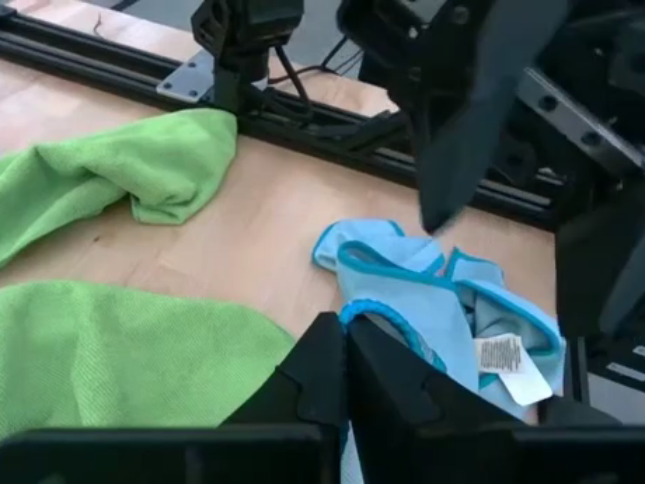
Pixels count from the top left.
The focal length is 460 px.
- Imagine wiping the image blank with a sideways stroke beginning at the right border. Does the small white tag at column 498, row 350 vanish ahead of the centre point?
= yes
- Would you need to subtract from the light blue towel at column 439, row 299's x-coordinate to reach the centre's x?
= yes
